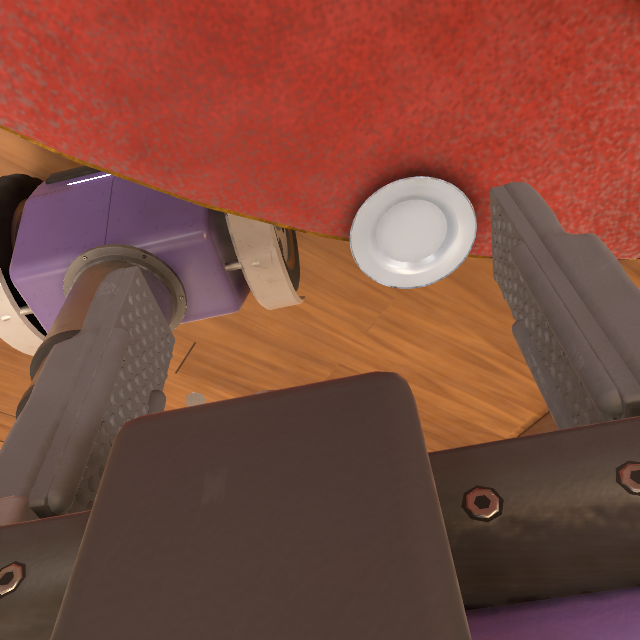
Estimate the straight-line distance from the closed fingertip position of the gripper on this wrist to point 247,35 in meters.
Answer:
0.27

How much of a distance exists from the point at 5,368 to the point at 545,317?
65.95 inches

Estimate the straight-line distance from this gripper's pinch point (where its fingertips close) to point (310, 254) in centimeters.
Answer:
118.5

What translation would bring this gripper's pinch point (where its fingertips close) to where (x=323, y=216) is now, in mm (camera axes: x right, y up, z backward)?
(3, 67, -286)

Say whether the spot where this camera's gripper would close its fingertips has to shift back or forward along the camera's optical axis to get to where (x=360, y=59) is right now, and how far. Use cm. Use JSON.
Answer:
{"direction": "forward", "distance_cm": 21.5}

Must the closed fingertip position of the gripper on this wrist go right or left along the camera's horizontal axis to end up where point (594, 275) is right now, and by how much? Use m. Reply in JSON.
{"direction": "right", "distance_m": 0.053}

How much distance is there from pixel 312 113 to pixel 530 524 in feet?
1.22

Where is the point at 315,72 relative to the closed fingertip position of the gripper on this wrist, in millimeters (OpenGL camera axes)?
(-3, 151, -219)

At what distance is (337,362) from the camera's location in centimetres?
155.2

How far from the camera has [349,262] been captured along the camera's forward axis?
135.2 centimetres

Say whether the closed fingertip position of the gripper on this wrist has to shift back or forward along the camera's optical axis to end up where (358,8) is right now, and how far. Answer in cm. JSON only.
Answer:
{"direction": "forward", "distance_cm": 19.7}

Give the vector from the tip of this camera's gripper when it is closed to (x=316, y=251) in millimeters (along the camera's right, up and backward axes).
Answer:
(-8, 148, -1172)

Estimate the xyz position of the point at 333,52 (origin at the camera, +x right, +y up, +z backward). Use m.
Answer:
(0.009, 0.176, -0.370)

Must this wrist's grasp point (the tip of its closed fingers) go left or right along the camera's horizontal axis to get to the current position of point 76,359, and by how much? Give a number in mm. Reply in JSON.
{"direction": "left", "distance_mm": 53}

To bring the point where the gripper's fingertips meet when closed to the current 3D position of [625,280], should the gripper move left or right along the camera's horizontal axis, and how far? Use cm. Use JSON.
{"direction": "right", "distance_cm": 5.7}

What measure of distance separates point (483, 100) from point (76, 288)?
2.172 ft

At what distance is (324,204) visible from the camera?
1.434ft

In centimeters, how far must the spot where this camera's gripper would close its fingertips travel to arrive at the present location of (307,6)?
26.7

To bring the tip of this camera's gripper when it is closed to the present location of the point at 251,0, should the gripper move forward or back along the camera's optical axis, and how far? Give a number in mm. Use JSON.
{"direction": "forward", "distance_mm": 192}

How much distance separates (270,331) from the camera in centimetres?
147.5
